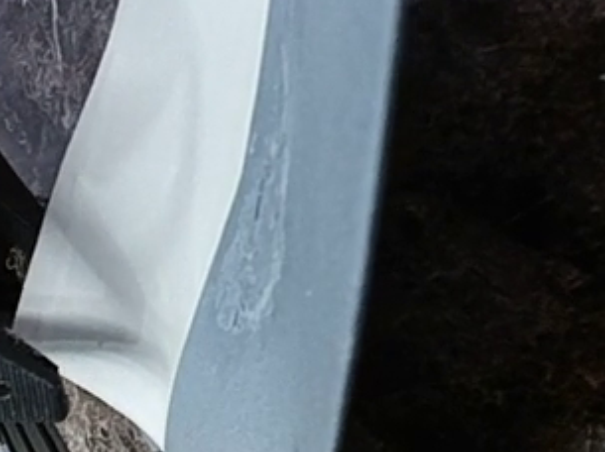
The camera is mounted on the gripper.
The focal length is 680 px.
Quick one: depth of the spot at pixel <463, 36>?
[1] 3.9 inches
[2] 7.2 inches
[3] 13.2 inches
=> [1] 3.9 inches
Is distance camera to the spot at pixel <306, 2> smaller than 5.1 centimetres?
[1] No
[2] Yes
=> [1] No
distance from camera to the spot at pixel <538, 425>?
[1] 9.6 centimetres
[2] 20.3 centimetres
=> [1] 9.6 centimetres
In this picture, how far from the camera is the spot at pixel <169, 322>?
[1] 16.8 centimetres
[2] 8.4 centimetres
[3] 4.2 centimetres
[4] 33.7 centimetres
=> [1] 16.8 centimetres
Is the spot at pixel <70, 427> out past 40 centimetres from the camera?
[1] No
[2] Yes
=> [1] No
